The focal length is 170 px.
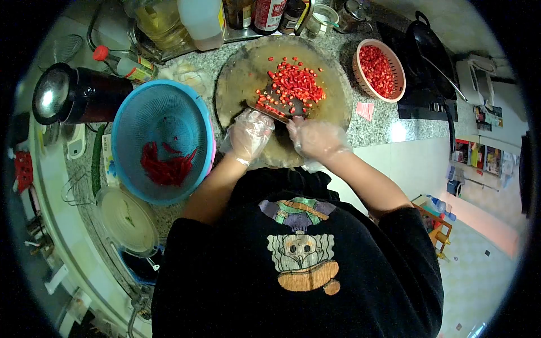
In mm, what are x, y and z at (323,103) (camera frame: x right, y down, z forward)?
(140, -185, 408)

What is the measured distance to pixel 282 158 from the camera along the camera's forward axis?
1.407ft

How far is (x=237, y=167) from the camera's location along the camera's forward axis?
372 mm

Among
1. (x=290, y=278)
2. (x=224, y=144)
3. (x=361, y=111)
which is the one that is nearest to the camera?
(x=290, y=278)

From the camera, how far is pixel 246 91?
0.377m

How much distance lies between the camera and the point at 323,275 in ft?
0.511

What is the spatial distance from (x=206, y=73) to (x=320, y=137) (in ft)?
1.104

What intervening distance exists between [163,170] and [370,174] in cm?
49.6

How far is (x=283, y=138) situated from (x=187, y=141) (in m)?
0.243

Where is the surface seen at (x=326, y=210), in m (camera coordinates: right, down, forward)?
(0.077, 0.049, 0.225)

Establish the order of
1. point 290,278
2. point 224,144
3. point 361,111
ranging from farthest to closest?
point 361,111
point 224,144
point 290,278

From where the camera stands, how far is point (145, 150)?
0.381 m

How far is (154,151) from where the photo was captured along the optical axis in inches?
15.31

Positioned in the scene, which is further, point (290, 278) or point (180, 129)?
point (180, 129)

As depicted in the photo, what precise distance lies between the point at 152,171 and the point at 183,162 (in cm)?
10.7

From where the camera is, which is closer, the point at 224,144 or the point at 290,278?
the point at 290,278

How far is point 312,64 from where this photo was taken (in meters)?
0.375

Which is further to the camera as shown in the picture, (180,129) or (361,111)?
(361,111)

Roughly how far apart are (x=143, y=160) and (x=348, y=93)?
0.599m

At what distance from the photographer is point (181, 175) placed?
42.0 centimetres

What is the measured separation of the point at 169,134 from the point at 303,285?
437 mm

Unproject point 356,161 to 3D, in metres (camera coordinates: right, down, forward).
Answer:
(0.164, -0.025, 0.299)

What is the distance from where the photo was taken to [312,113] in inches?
16.16
